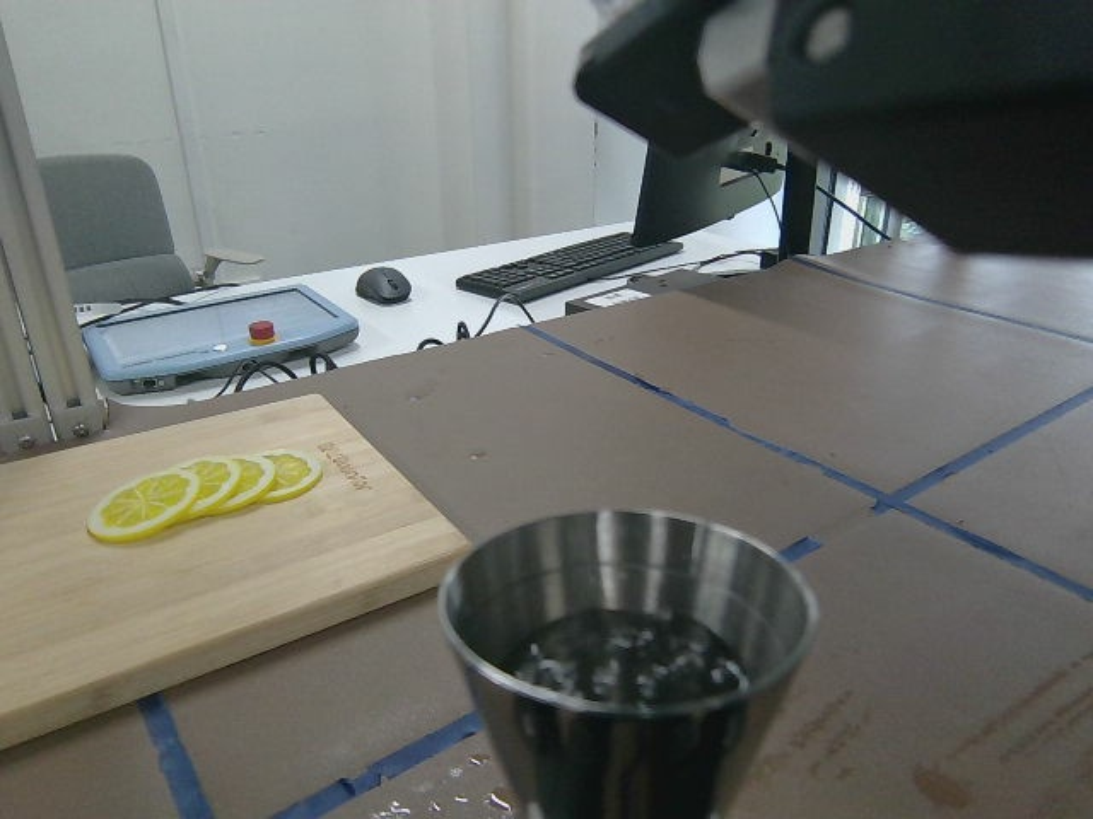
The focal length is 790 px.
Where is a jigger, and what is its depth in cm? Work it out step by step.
Location: (583, 758)
Endpoints: (461, 664), (798, 664)
Size in the image = 798 - 461 = 337 px
True size ~ 3.9 cm
Depth = focal length * true size / size in the image = 790 * 3.9 / 337 = 9.1 cm
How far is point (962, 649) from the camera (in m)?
0.361
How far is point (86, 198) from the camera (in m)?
1.823
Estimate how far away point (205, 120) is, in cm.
227.5
